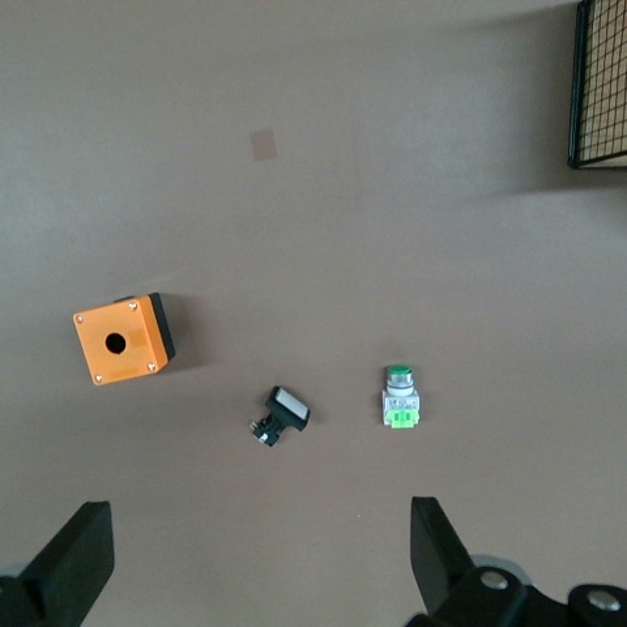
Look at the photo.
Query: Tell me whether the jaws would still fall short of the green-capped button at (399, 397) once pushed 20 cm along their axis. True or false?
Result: true
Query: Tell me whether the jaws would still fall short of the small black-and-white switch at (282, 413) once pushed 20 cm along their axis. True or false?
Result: true
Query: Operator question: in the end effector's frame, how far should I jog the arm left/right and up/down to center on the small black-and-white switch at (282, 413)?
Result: 0.5 cm left / 7.3 cm down
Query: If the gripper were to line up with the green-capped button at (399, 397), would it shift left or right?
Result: right
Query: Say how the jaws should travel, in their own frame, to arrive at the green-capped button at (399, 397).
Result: 11.9 cm right / 5.5 cm down / 37.4 cm forward
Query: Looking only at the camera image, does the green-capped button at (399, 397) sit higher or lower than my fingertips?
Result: higher
